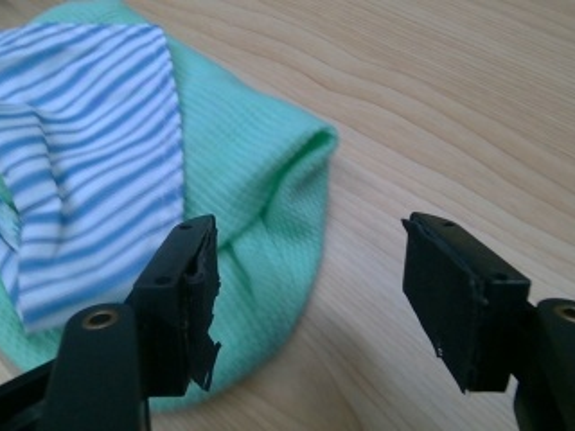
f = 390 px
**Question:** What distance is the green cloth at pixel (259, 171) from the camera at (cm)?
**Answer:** 13.1

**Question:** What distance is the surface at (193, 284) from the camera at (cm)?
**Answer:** 7.3

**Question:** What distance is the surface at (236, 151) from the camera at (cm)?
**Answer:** 13.4

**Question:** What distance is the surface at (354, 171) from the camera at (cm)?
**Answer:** 16.1

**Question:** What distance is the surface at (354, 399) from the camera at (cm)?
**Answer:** 11.9

